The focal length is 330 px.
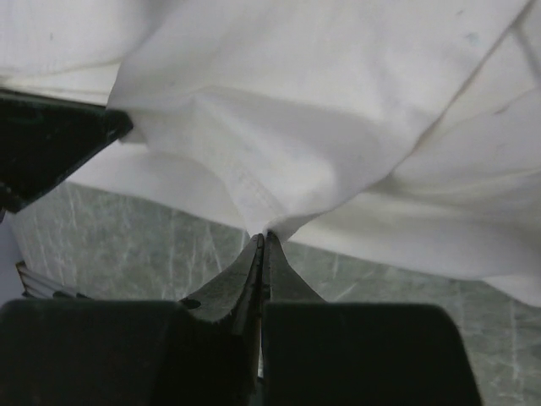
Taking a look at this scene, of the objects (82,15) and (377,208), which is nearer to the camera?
(377,208)

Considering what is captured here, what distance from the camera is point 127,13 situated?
0.828ft

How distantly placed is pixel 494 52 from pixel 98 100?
12.55 inches

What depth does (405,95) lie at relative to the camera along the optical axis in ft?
0.48

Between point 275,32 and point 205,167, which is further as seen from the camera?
point 205,167

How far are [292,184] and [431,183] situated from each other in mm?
64

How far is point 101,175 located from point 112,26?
14.8cm

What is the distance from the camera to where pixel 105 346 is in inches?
1.22

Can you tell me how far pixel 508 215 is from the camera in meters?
0.13

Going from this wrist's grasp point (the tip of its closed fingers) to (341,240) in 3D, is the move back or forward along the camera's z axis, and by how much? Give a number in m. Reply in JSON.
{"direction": "forward", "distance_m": 0.039}

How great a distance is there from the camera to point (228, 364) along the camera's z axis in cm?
5.7

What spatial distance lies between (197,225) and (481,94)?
0.732 feet

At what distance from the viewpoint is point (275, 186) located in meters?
0.17

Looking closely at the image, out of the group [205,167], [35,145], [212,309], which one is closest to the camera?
[212,309]

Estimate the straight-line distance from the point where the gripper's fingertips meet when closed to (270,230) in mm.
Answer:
8

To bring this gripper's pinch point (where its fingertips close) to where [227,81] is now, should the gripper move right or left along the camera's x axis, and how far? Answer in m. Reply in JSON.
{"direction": "left", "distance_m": 0.024}

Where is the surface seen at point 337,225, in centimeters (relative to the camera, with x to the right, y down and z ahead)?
(3.4, 1.4, 18.9)

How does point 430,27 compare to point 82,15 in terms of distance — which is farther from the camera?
point 82,15

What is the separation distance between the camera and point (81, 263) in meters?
0.48

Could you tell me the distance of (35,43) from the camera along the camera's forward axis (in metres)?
0.35

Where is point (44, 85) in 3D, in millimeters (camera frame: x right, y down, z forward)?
(-263, -130, 371)

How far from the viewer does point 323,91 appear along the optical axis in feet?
0.55

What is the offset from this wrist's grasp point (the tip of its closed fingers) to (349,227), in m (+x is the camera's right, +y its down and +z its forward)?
(0.045, -0.004, 0.036)

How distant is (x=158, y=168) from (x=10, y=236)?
24.15 inches

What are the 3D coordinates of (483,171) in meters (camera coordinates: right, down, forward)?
(0.077, -0.011, 0.123)

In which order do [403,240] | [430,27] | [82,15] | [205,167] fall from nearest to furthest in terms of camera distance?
[430,27]
[403,240]
[205,167]
[82,15]

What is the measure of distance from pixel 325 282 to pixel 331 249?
3.9cm
